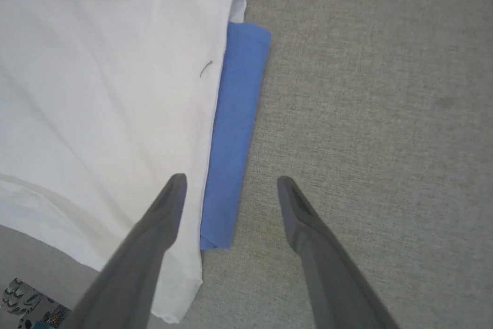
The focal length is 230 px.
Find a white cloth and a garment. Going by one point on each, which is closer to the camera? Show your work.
White cloth: pixel (83, 94), depth ~ 18.2 cm
Garment: pixel (248, 37), depth ~ 15.1 cm
Depths: 15.1 < 18.2
Closer to the camera: garment
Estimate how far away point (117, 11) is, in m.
0.18
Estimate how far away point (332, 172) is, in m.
0.13
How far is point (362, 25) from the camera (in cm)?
13.7
